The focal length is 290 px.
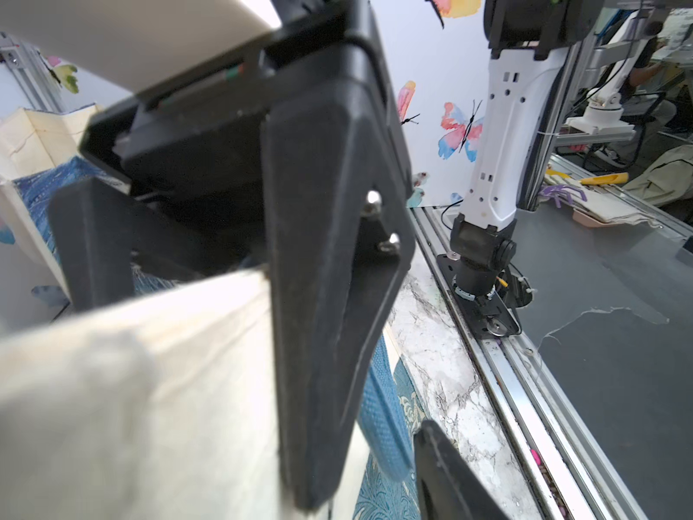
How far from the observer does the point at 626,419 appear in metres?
0.355

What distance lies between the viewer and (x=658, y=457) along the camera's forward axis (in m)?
0.324

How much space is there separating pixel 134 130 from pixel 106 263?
32mm

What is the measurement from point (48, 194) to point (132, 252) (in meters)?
0.305

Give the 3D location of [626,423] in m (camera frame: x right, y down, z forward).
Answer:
(0.339, 0.185, 0.352)

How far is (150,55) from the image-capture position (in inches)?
2.55

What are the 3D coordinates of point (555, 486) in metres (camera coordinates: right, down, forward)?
(0.223, 0.226, 0.308)

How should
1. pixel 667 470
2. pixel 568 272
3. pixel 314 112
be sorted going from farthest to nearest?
pixel 568 272 → pixel 667 470 → pixel 314 112

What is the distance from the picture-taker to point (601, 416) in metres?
0.359

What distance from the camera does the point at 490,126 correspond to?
1.126 feet

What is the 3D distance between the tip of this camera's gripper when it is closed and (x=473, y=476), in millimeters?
40

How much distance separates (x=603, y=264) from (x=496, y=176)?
0.388 m

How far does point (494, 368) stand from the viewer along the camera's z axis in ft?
1.360

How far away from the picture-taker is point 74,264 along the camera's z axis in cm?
7.3

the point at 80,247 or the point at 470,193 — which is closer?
the point at 80,247

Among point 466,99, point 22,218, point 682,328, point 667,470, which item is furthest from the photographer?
point 466,99

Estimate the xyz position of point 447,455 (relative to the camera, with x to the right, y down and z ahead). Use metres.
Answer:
(0.026, 0.047, 0.074)

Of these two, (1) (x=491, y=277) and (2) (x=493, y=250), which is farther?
(1) (x=491, y=277)

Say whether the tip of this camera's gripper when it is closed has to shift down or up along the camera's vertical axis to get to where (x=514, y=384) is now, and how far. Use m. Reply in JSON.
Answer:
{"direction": "down", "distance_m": 0.106}

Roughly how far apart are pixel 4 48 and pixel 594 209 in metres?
1.173

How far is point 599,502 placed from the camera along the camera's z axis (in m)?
0.294

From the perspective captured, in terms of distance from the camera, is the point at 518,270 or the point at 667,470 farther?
the point at 518,270

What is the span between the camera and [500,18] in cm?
29.5

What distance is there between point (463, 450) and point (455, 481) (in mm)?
335

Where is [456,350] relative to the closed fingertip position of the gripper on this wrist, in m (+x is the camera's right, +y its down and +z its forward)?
(0.167, 0.076, 0.345)

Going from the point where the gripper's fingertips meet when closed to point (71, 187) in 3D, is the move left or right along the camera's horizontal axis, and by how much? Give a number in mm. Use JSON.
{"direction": "left", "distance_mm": 70}

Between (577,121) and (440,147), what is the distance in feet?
1.930
